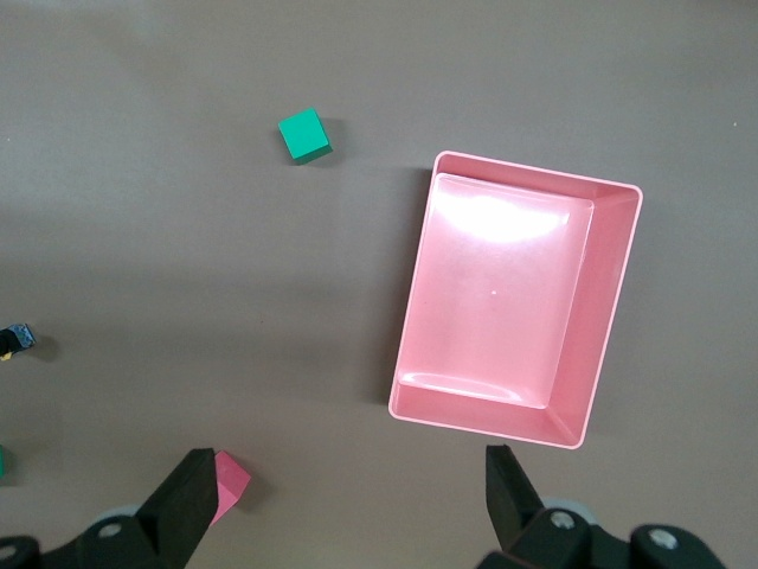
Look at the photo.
Prompt: How wide is the green cube seen at (303,133), for grasping purposes? Roughly is fine.
Response: 2 in

Prompt: What distance is the green cube seen at (303,133) from the camera at? Roughly is fine.
Response: 22 in

Prompt: Estimate the distance from the camera to the pink bin. Roughly is fine.
Response: 25 in

